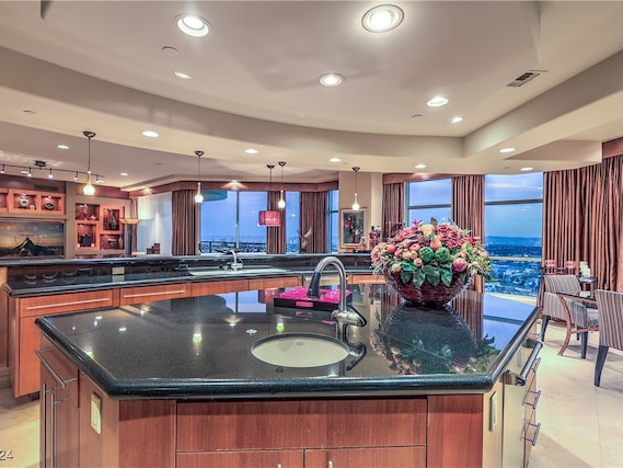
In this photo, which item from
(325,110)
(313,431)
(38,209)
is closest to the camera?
(313,431)

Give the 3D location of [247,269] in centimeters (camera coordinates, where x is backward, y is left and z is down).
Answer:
(-473, 90, 49)

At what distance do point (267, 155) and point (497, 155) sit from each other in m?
2.86

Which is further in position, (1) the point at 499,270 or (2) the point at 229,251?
(1) the point at 499,270

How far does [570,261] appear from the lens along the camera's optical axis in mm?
5519

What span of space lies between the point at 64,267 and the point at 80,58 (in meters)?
2.07

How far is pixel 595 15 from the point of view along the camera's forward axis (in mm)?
2015

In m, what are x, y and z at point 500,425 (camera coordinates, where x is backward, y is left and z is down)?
(-1.25, -0.68, 0.69)

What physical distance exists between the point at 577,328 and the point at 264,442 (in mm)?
4596

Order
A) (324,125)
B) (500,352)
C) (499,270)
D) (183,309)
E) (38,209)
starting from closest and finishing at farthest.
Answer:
(500,352)
(183,309)
(324,125)
(499,270)
(38,209)

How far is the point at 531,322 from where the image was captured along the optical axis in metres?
1.83

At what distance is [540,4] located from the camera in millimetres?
1904

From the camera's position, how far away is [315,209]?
834cm

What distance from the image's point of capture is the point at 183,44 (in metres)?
2.02

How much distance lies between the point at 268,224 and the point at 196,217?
2193mm

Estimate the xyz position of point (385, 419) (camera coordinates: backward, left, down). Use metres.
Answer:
(-0.99, -0.22, 0.54)

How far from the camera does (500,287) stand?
6.57 m

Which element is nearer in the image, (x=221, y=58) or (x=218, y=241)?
(x=221, y=58)

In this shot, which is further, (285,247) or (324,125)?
(285,247)

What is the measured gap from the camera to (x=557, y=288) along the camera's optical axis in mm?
4608

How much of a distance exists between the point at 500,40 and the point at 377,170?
3335mm

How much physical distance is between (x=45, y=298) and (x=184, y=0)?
98.1 inches

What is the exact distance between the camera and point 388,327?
161cm
